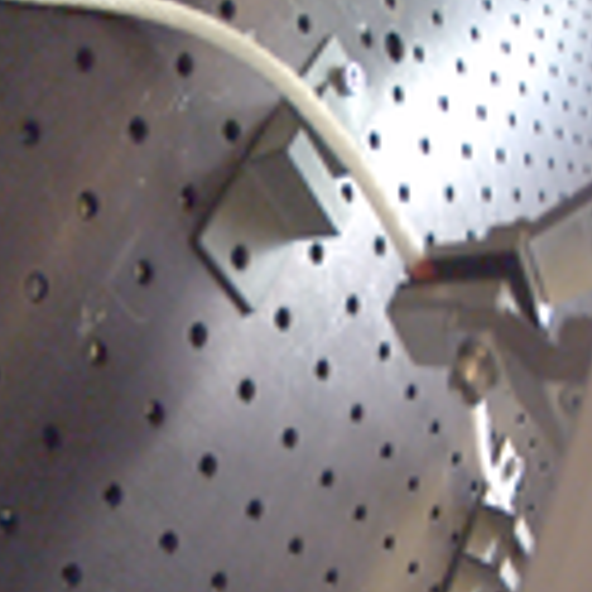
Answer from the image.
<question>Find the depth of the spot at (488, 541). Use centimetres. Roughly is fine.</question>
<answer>27 cm</answer>
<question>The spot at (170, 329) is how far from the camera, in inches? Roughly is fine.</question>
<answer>6 in</answer>
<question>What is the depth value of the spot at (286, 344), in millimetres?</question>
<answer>188 mm</answer>
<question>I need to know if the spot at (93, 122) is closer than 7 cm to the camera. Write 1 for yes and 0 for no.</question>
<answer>0</answer>
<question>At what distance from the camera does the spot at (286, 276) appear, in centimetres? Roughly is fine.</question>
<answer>19 cm</answer>
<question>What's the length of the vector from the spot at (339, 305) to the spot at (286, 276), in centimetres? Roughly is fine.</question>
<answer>3 cm</answer>
